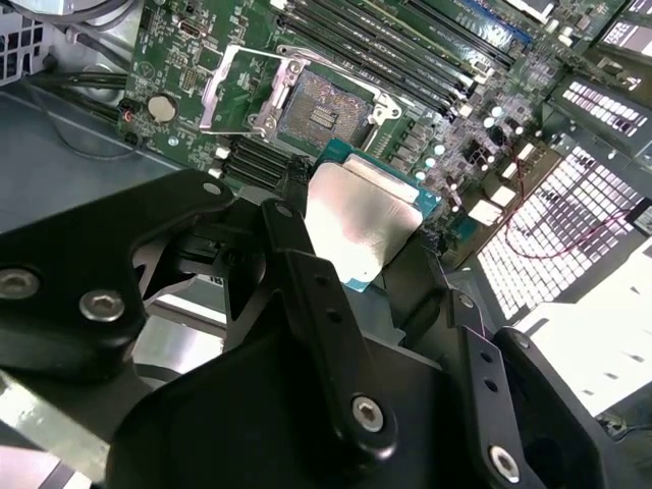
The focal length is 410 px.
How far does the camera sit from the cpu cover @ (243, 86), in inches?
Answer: 11.8 inches
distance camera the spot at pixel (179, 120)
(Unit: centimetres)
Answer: 31.7 centimetres
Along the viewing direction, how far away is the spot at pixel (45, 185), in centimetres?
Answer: 24.5 centimetres
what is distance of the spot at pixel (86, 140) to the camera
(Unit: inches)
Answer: 12.0 inches
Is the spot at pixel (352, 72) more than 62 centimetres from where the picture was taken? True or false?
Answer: false
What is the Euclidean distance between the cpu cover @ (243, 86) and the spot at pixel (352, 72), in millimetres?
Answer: 81 millimetres
